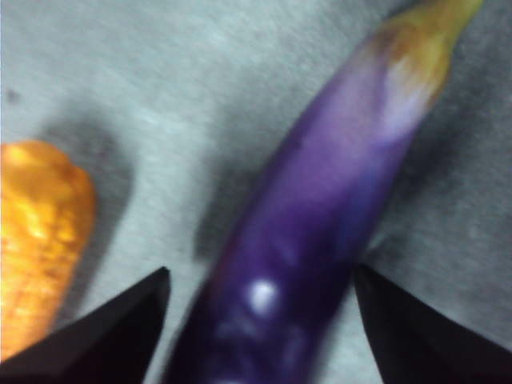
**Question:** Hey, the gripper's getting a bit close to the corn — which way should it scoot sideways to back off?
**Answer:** right

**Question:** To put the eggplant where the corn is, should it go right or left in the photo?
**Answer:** left

